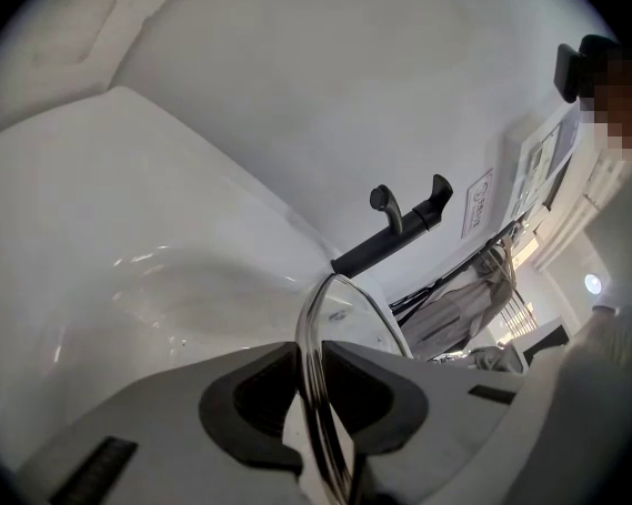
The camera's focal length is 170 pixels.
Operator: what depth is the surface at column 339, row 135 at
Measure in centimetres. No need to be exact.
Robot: Approximately 20 centimetres.
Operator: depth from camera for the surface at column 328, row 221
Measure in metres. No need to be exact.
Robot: About 0.29 metres.
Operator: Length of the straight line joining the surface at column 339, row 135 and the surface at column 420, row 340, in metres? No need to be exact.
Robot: 0.97 metres or so.
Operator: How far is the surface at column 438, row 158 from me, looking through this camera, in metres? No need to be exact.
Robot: I'd say 0.26 metres.
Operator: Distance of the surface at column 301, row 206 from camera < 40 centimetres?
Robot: yep
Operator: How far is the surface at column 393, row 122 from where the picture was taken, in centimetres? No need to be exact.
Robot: The surface at column 393, row 122 sits about 20 centimetres away.
